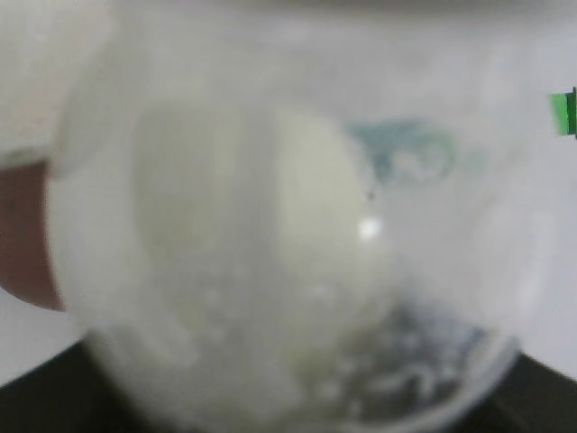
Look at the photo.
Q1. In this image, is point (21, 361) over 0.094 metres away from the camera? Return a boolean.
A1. true

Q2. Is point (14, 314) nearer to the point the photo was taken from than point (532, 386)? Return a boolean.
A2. false

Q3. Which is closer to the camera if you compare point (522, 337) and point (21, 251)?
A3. point (21, 251)

